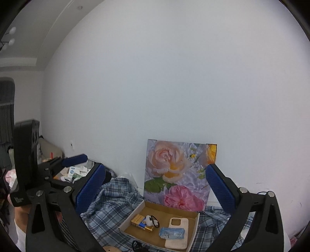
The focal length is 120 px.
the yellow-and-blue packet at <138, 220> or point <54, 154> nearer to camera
The yellow-and-blue packet at <138, 220>.
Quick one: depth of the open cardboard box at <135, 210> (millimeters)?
About 381 mm.
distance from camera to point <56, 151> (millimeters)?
About 1080 mm.
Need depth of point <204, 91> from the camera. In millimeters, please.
About 410 mm.
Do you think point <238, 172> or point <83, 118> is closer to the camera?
Point <238, 172>.
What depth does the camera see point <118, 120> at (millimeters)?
About 617 mm.
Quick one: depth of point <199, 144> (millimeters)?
About 425 mm.
